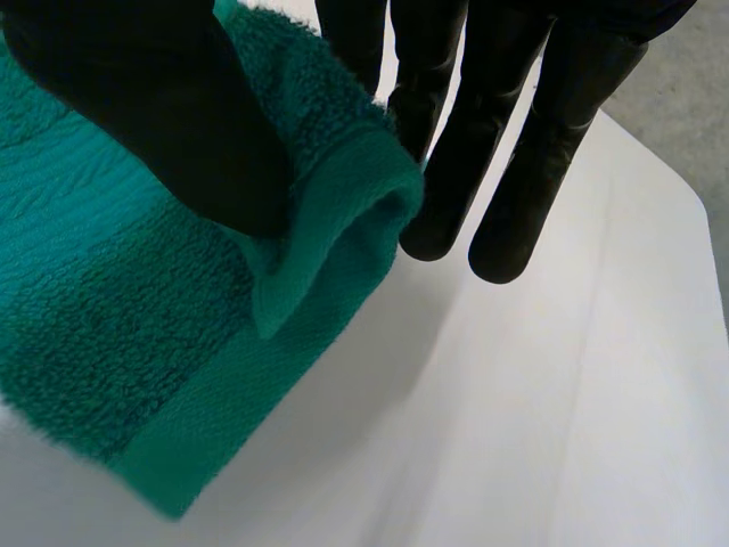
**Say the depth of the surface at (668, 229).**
16.1 inches.

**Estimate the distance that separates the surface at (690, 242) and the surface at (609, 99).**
8.2 inches.

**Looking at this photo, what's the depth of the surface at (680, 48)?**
18.7 inches.

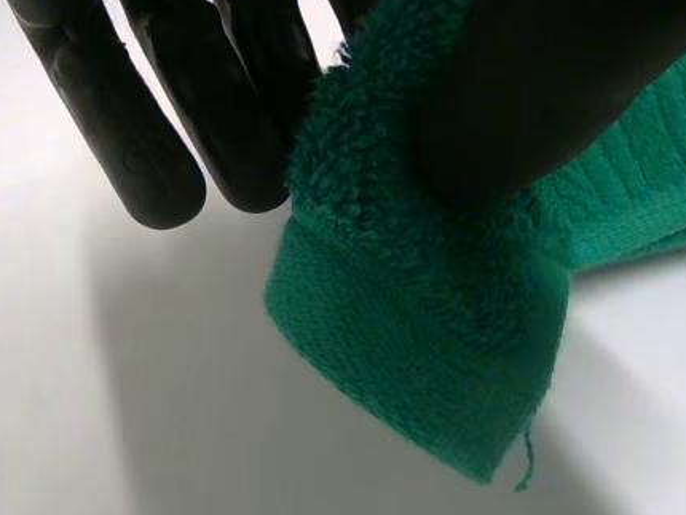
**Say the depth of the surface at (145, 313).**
8.8 inches.

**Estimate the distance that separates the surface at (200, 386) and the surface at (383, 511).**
2.7 inches.

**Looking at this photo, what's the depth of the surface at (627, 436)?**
7.2 inches.

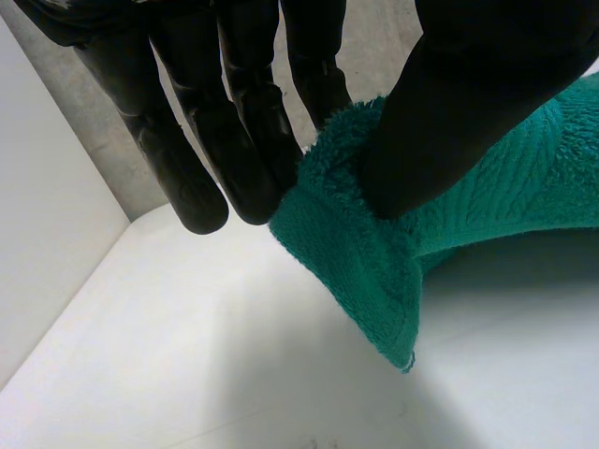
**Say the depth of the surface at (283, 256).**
12.8 inches.

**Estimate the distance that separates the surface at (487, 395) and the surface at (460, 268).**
3.5 inches.

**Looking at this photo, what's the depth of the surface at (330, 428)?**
6.3 inches.

